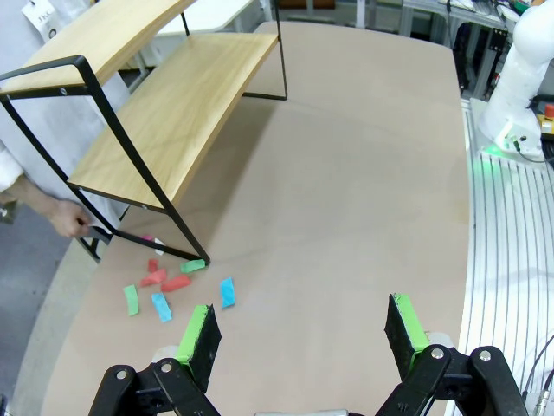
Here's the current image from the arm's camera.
please estimate depth for point (518, 326)
(A) 94 cm
(B) 48 cm
(C) 25 cm
(D) 13 cm
Answer: (B) 48 cm
What's the depth to point (216, 103)?
(A) 21 cm
(B) 43 cm
(C) 89 cm
Answer: (B) 43 cm
Order point (79, 39) and point (409, 31) by distance to the camera: which is closest?
(A) point (79, 39)
(B) point (409, 31)
Answer: (A) point (79, 39)
Which of these is closer to the viewer: point (512, 248) or point (293, 14)?
(A) point (293, 14)
(B) point (512, 248)
Answer: (B) point (512, 248)
What distance separates point (463, 178) from the camera?
(A) 103 cm
(B) 51 cm
Answer: (B) 51 cm
So how far is point (518, 326) from point (216, 103)?
(A) 43 cm
(B) 26 cm
(C) 71 cm
(D) 16 cm
Answer: (C) 71 cm
What's the 3D distance point (79, 39) to point (512, 248)?
(A) 86 cm
(B) 56 cm
Answer: (A) 86 cm
